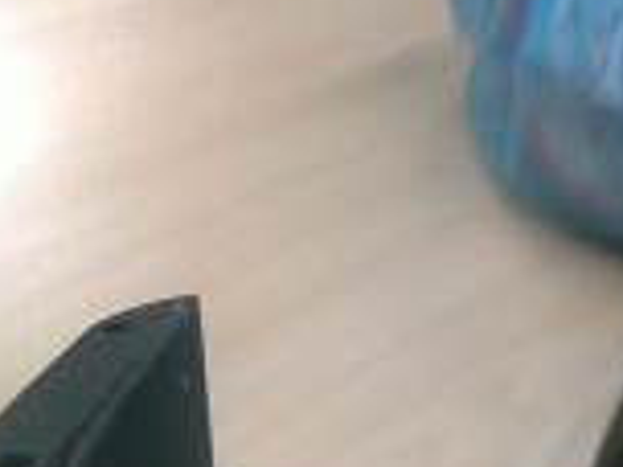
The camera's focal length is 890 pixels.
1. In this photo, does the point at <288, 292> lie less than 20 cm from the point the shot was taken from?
no
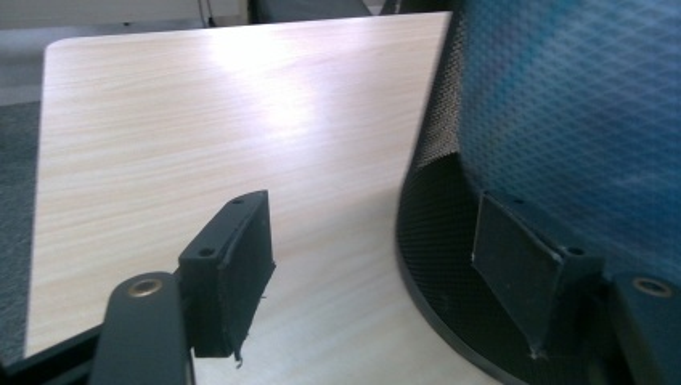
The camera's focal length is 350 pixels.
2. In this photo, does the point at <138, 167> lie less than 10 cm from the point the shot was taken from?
no
